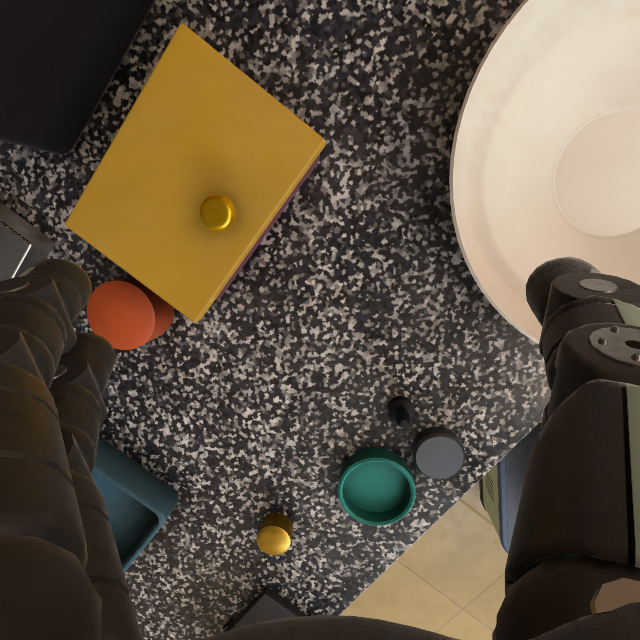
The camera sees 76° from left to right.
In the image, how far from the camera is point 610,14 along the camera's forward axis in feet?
0.856

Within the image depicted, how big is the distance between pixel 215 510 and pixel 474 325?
0.297m

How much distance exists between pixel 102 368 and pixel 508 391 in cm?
31.1

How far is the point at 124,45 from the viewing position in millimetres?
295

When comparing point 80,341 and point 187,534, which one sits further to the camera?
point 187,534

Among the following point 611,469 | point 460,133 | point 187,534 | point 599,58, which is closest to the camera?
point 611,469

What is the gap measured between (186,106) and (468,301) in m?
0.248

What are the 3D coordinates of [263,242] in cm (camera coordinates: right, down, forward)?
(-4.6, -6.3, 33.3)

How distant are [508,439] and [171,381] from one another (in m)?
0.302

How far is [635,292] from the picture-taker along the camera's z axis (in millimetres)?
117

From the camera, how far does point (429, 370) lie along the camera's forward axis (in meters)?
0.345

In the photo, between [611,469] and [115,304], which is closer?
[611,469]

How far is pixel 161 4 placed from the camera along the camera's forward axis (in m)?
0.300

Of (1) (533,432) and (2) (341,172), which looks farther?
(1) (533,432)

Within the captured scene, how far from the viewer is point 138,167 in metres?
0.267

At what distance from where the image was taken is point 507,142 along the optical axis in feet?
0.938

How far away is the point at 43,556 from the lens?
0.046m

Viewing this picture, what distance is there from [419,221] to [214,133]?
0.163 meters

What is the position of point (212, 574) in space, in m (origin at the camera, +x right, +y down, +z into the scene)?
(-0.109, 0.257, 0.411)

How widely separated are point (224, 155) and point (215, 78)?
45 millimetres

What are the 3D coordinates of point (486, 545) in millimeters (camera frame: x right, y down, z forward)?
(582, 788, 1420)

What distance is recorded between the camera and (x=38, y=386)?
0.081 m

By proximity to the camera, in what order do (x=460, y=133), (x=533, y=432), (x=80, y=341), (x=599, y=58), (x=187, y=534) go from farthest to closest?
(x=533, y=432)
(x=187, y=534)
(x=599, y=58)
(x=460, y=133)
(x=80, y=341)
